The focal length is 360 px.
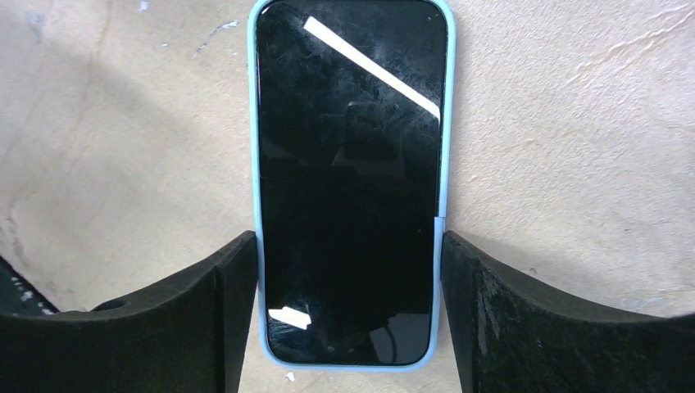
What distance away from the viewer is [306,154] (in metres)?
0.138

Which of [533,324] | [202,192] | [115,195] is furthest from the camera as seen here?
[115,195]

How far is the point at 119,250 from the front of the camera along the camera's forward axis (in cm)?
22.2

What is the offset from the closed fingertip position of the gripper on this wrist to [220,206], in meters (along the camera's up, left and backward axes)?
(0.013, 0.069, -0.038)

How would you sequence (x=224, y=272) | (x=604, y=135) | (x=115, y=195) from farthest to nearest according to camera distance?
(x=115, y=195) → (x=604, y=135) → (x=224, y=272)

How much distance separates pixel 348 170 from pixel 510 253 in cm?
7.4

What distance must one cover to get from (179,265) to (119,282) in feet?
0.186

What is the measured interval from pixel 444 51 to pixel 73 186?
0.778 feet

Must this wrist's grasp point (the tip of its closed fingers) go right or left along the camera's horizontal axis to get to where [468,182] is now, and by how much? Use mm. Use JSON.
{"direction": "right", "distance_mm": 48}

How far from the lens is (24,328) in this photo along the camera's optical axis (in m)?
0.043

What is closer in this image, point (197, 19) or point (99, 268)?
point (197, 19)

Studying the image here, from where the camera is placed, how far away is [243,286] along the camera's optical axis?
0.398ft

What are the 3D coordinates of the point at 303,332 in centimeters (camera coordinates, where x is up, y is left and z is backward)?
(-5.4, 2.1, -14.9)

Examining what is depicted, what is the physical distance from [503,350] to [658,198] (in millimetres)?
89

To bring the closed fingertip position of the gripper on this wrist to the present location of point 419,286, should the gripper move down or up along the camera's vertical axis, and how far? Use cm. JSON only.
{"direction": "down", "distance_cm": 1.9}

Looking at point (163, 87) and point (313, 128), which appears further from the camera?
point (163, 87)

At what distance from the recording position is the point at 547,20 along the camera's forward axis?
12.4 centimetres

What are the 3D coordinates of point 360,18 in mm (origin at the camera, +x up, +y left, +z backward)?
(67, -2, -128)

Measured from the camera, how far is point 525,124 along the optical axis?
133 millimetres

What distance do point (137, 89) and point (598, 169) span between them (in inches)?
8.70

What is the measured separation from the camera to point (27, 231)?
9.85 inches

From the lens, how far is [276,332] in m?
0.149

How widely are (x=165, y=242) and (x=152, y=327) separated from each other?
6.18 inches

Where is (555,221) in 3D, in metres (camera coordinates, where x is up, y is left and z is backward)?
(-0.007, -0.077, -0.136)

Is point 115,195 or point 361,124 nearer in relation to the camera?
point 361,124

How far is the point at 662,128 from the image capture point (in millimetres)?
119

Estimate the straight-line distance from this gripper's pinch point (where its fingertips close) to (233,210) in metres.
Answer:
0.072
